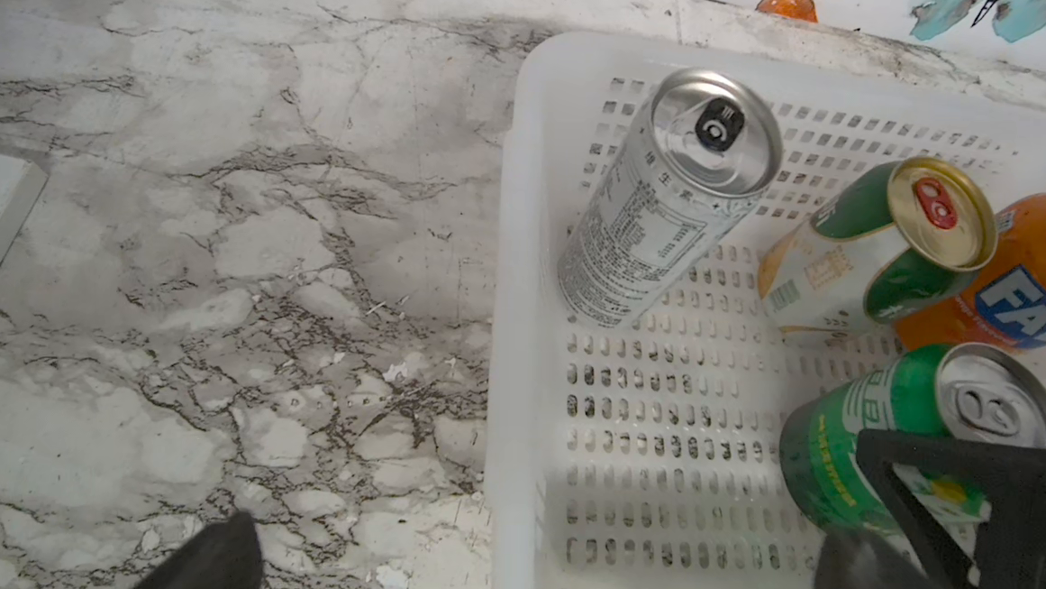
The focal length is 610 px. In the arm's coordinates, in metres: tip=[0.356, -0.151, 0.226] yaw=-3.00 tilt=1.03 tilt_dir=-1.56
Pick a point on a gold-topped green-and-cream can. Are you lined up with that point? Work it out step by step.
Gold-topped green-and-cream can: pixel (870, 248)
Going straight down, the gripper lands at: (435, 586)
Gap right in the picture ≈ 0.178 m
Gap up in the picture ≈ 0.123 m
Picture right, in the arm's axes = (cos(yaw), sin(yaw)) = (cos(-3.00), sin(-3.00)) = (-0.990, -0.141)
Picture up, in the arm's axes = (-sin(yaw), cos(yaw)) = (0.141, -0.990)
Move = gap right × picture right + gap up × picture up = 0.178 × (-0.990, -0.141) + 0.123 × (0.141, -0.990) = (-0.159, -0.147) m
Goal = tip + move = (0.356, -0.151) + (-0.159, -0.147) = (0.197, -0.298) m
Length of the move = √((-0.159)² + (-0.147)²) = 0.217 m
Lined up (within 0.02 m)? 0.217 ≥ 0.02, so no
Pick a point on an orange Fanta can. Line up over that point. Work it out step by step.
Orange Fanta can: pixel (1021, 287)
Going straight down, the gripper lands at: (435, 586)
Gap right in the picture ≈ 0.257 m
Gap up in the picture ≈ 0.113 m
Picture right, in the arm's axes = (cos(yaw), sin(yaw)) = (cos(-3.00), sin(-3.00)) = (-0.990, -0.141)
Picture up, in the arm's axes = (-sin(yaw), cos(yaw)) = (0.141, -0.990)
Move = gap right × picture right + gap up × picture up = 0.257 × (-0.990, -0.141) + 0.113 × (0.141, -0.990) = (-0.238, -0.148) m
Goal = tip + move = (0.356, -0.151) + (-0.238, -0.148) = (0.118, -0.299) m
Length of the move = √((-0.238)² + (-0.148)²) = 0.280 m
Lined up already (within 0.02 m)? 0.280 ≥ 0.02, so no
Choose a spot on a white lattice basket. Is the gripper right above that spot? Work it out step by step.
White lattice basket: pixel (525, 315)
Going straight down, the gripper lands at: (435, 586)
Gap right in the picture ≈ 0.018 m
Gap up in the picture ≈ 0.079 m
Picture right, in the arm's axes = (cos(yaw), sin(yaw)) = (cos(-3.00), sin(-3.00)) = (-0.990, -0.141)
Picture up, in the arm's axes = (-sin(yaw), cos(yaw)) = (0.141, -0.990)
Move = gap right × picture right + gap up × picture up = 0.018 × (-0.990, -0.141) + 0.079 × (0.141, -0.990) = (-0.007, -0.081) m
Goal = tip + move = (0.356, -0.151) + (-0.007, -0.081) = (0.349, -0.232) m
Length of the move = √((-0.007)² + (-0.081)²) = 0.081 m
Lined up (within 0.02 m)? 0.081 ≥ 0.02, so no
